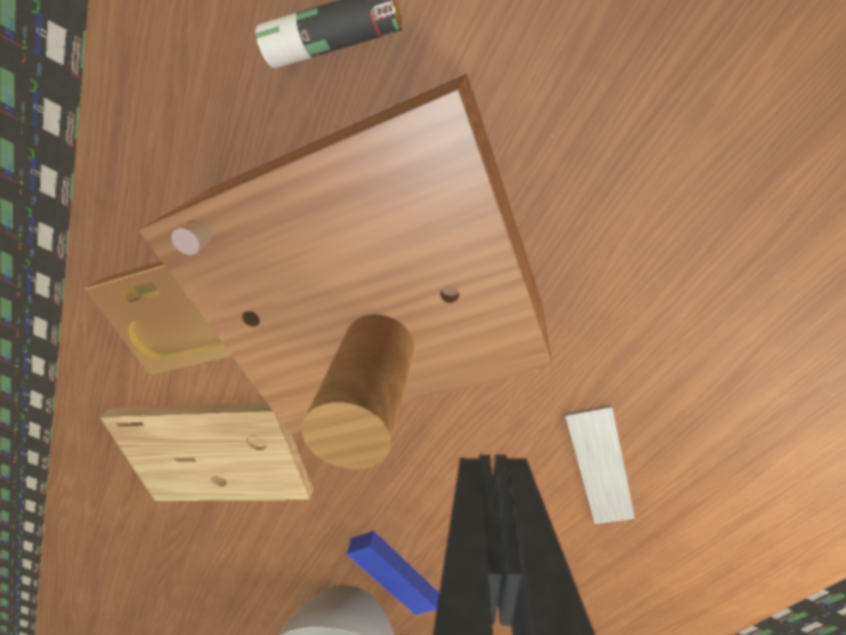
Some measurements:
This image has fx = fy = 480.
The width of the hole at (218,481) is 1.4 cm.
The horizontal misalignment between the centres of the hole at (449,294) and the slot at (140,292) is 20.3 cm.
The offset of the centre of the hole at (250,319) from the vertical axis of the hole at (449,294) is 10.2 cm.
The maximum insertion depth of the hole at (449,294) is 0.7 cm.
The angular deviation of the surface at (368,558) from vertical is 89 deg.
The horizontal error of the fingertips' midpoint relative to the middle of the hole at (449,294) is 3.1 cm.
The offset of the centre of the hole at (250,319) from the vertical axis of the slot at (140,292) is 10.1 cm.
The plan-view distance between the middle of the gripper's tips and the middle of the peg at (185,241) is 13.4 cm.
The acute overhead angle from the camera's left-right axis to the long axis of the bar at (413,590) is 56 deg.
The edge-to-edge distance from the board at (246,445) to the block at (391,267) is 5.3 cm.
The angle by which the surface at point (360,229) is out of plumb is 90 deg.
